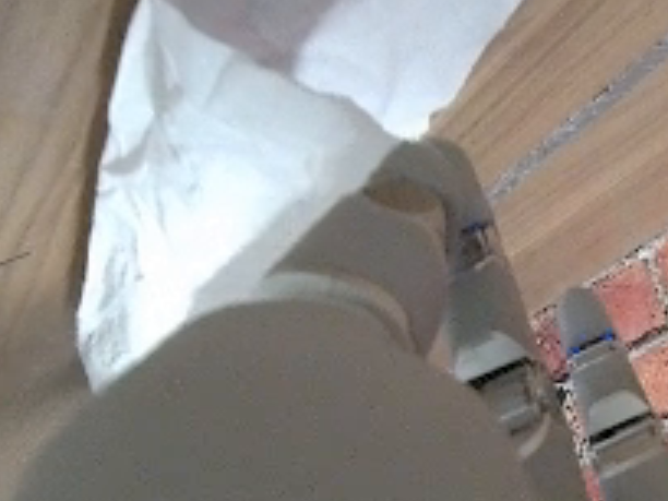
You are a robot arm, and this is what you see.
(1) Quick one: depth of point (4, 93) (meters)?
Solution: approximately 0.217 m
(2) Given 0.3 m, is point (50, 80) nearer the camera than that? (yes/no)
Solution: yes
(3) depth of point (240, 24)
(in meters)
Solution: approximately 0.187 m
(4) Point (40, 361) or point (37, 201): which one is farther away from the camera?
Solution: point (40, 361)
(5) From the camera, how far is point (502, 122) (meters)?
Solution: approximately 0.305 m
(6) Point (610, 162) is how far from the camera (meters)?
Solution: approximately 0.384 m
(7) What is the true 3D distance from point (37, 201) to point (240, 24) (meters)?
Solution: approximately 0.103 m
